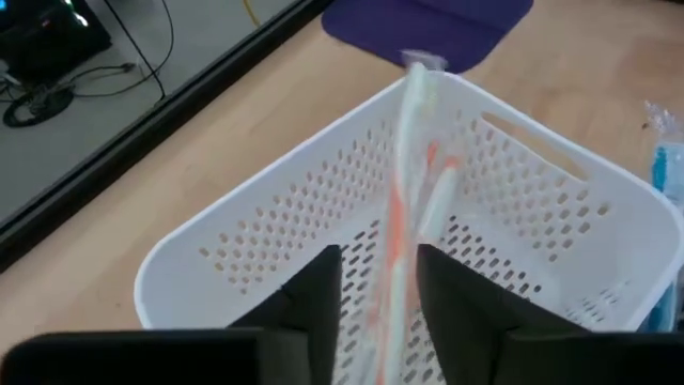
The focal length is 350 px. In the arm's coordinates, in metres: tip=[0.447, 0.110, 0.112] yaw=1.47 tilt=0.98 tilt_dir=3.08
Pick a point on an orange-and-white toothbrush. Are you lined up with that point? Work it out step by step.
Orange-and-white toothbrush: pixel (398, 219)
Spot straight below the gripper: (372, 341)
Gap right in the picture ≈ 0.015 m
Gap up in the picture ≈ 0.050 m
Picture right, in the arm's axes = (cos(yaw), sin(yaw)) = (cos(1.47), sin(1.47)) = (0.101, 0.995)
Picture up, in the arm's axes = (-sin(yaw), cos(yaw)) = (-0.995, 0.101)
Move = gap right × picture right + gap up × picture up = 0.015 × (0.101, 0.995) + 0.050 × (-0.995, 0.101) = (-0.048, 0.020) m
New position = tip + move = (0.447, 0.110) + (-0.048, 0.020) = (0.399, 0.130) m
Length of the move = √((-0.048)² + 0.020²) = 0.052 m
Lined up (within 0.02 m)? 0.052 ≥ 0.02, so no
